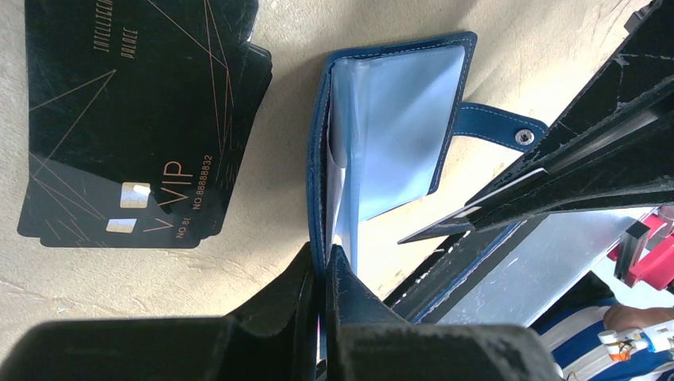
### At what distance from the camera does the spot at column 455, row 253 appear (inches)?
approx. 12.4 inches

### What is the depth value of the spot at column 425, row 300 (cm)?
approx. 34.0 centimeters

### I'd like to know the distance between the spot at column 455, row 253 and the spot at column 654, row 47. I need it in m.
approx. 0.250 meters

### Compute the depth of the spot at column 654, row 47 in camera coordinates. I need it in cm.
approx. 8.4 centimeters

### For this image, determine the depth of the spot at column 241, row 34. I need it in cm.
approx. 10.8 centimeters

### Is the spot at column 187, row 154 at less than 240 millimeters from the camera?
yes

